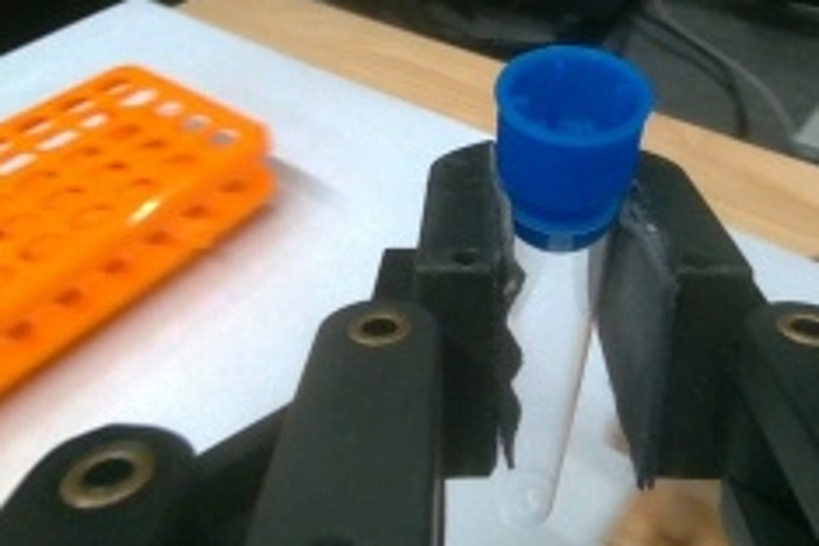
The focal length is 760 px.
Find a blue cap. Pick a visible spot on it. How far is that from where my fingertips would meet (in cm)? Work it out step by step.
Where the fingertips would meet: pixel (534, 214), depth ≈ 11.2 cm
Blue cap: pixel (572, 92), depth ≈ 7.1 cm
Forward = object depth − fingertip depth = 7.1 − 11.2 = -4.1 cm
Right of the fingertips ≈ 0.0 cm
Down from the fingertips ≈ -1.4 cm
Distance = √(forward² + right² + down²) = √((-4.1)² + 0.0² + (-1.4)²) = 4.3 cm
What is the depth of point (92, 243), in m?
0.308
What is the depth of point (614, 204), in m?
0.076
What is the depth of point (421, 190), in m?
0.399
